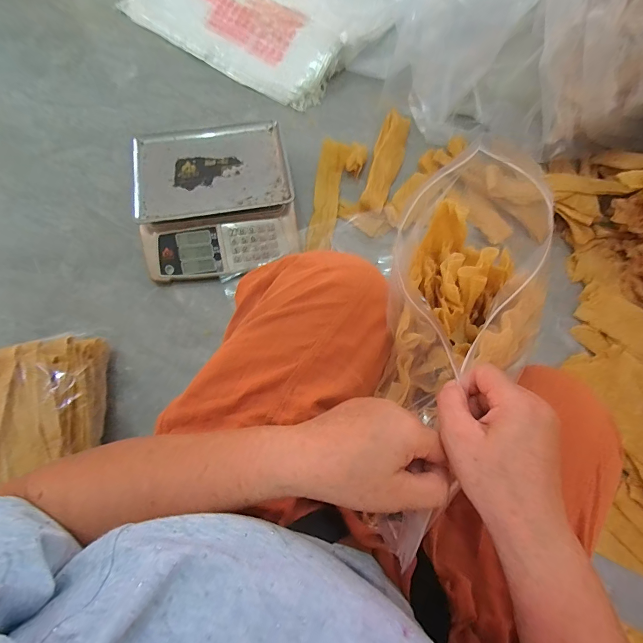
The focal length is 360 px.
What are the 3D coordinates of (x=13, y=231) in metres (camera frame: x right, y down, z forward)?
(-0.744, -0.218, 0.876)

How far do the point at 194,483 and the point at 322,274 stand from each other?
0.248 metres

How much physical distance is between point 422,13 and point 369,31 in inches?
8.94

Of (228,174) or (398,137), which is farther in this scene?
(398,137)

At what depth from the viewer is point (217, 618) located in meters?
0.173

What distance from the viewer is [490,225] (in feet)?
2.928

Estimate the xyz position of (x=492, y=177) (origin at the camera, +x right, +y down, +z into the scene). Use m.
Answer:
(0.406, -0.343, 0.861)

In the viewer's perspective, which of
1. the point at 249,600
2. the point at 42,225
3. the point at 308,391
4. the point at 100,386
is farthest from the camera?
the point at 42,225

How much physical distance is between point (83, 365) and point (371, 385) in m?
0.565

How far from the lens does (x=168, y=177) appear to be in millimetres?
800

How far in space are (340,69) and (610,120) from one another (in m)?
0.703

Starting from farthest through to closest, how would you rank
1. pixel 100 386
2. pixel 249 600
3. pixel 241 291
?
pixel 100 386, pixel 241 291, pixel 249 600

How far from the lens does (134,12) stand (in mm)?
1095

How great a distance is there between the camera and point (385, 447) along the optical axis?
0.761 feet

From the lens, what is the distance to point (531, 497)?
0.699 feet

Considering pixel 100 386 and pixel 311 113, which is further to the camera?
pixel 311 113

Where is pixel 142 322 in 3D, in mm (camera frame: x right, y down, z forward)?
(-401, 3, 810)

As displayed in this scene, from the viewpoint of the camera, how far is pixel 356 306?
391 millimetres

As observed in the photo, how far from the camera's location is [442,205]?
43.2 centimetres

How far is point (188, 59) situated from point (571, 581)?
1.362 meters

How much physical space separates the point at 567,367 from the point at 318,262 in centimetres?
69.2

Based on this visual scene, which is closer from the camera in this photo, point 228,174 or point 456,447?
point 456,447

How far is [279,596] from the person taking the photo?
0.187m
